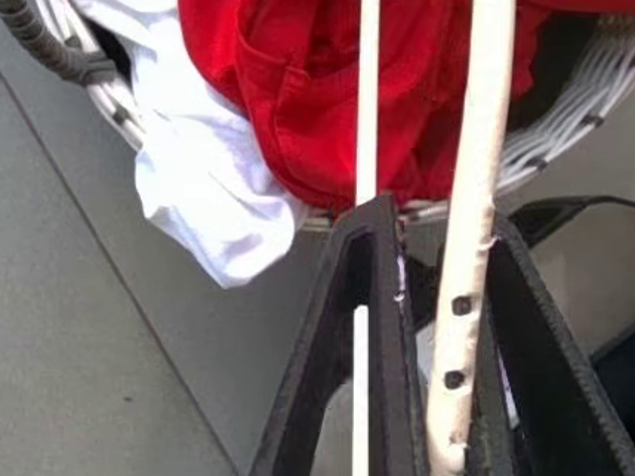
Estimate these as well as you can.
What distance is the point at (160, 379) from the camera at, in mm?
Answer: around 819mm
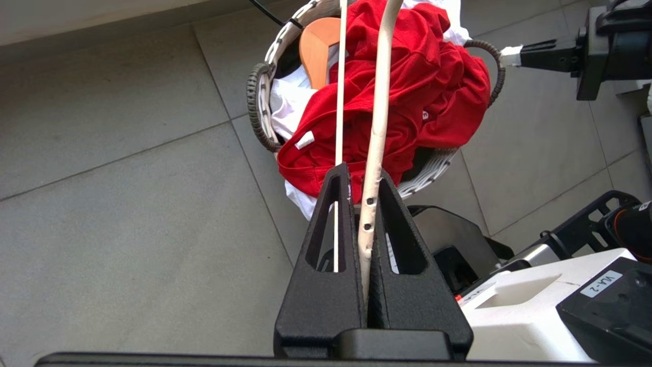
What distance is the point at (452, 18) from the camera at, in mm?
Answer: around 562mm
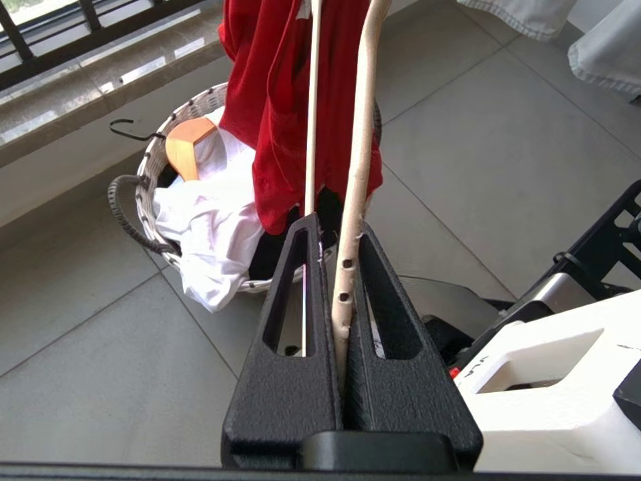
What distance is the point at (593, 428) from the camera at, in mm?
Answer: around 246mm
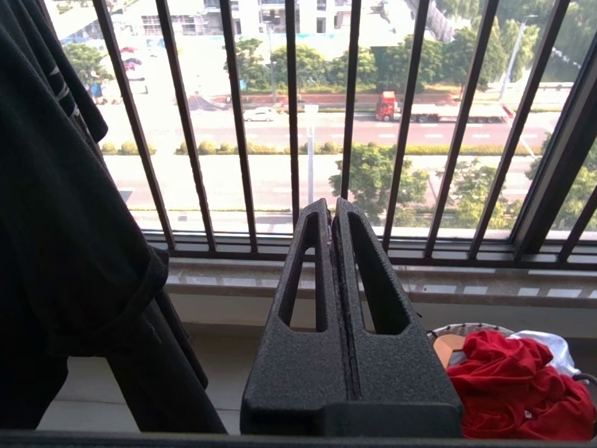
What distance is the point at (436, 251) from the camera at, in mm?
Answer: around 1217mm
